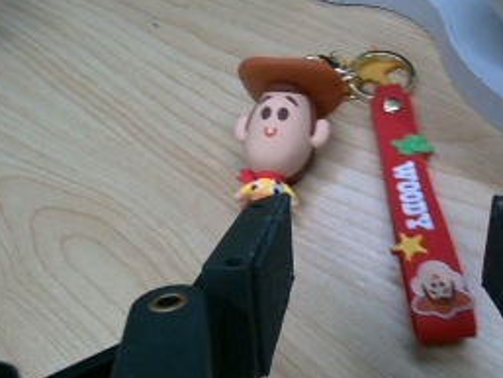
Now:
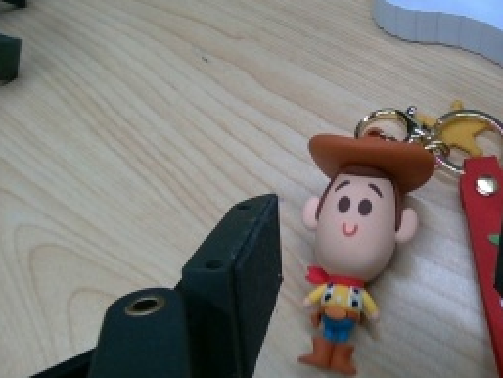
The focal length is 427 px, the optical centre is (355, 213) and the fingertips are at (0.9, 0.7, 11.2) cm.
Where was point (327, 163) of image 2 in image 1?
[254, 84]
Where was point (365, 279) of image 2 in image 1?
[285, 174]
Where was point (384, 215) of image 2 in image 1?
[300, 121]
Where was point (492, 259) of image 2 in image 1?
[393, 159]
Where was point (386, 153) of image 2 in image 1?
[299, 68]
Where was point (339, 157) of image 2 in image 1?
[263, 77]
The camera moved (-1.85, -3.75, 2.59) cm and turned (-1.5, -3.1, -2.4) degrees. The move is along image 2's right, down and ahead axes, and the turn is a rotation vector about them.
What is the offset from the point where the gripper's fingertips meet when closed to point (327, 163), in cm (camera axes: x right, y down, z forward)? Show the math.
In image 1: (254, 84)
Lens distortion: small
With the camera's turn undone = (254, 84) rotated by (1.5, 3.1, 2.4) degrees = (283, 70)
Disparity in y = 70 - 163 = -93 px
Pixels from centre = 70 - 213 = -143 px
Depth = (focal length * move down - pixels from centre * move ahead) / disparity = (427 * (-3.75) - (-143) * 2.59) / (-93) = (-1601.25 - (-370.37)) / (-93) = -1230.88 / (-93) = 13.2 cm
Right of the camera = (x - centre x) * depth / focal length = (327 - 355) * 13.2 / 427 = -0.9 cm
Down from the camera = (y - centre y) * depth / focal length = (163 - 213) * 13.2 / 427 = -1.5 cm
Offset = (right, down, depth) - fingertips = (-0.9, -1.5, 13.2) - (0.9, 0.7, 11.2) = (-1.8, -2.2, 2.0) cm
Would the fingertips close on that exact spot? no
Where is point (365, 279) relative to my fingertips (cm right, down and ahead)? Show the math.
In image 1: (285, 174)
Lens distortion: small
With the camera's turn undone = (285, 174) rotated by (1.5, 3.1, 2.4) degrees = (310, 161)
Disparity in y = 161 - 279 = -118 px
Pixels from centre = 161 - 213 = -52 px
Depth = (focal length * move down - pixels from centre * move ahead) / disparity = (427 * (-3.75) - (-52) * 2.59) / (-118) = (-1601.25 - (-134.68)) / (-118) = -1466.57 / (-118) = 12.4 cm
Right of the camera = (x - centre x) * depth / focal length = (365 - 355) * 12.4 / 427 = 0.3 cm
Down from the camera = (y - centre y) * depth / focal length = (279 - 213) * 12.4 / 427 = 1.9 cm
Offset = (right, down, depth) - fingertips = (0.3, 1.9, 12.4) - (0.9, 0.7, 11.2) = (-0.6, 1.2, 1.2) cm
Would the fingertips close on that exact spot? maybe
